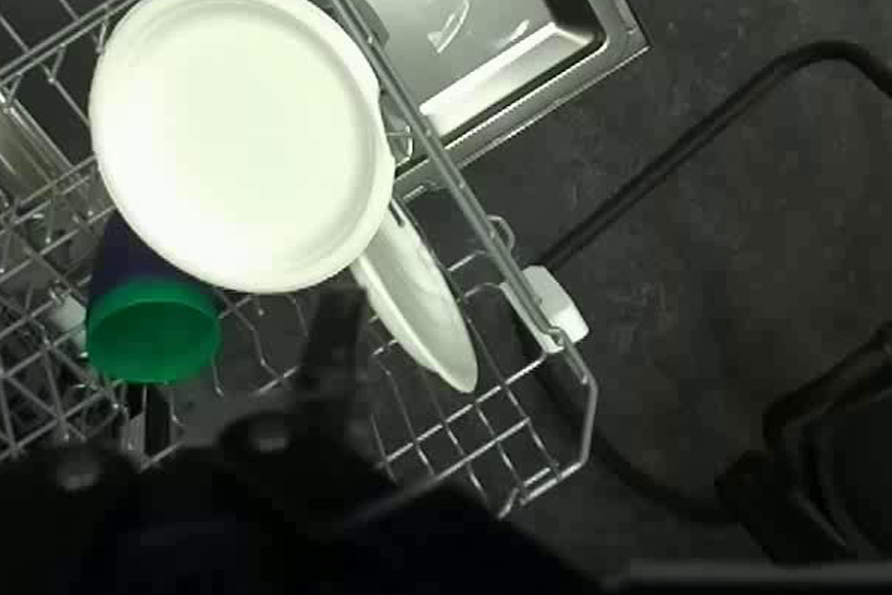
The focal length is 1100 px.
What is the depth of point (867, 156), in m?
1.533
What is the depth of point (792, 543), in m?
1.257
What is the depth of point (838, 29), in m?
1.454
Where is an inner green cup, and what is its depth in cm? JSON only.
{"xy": [157, 316], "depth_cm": 66.4}
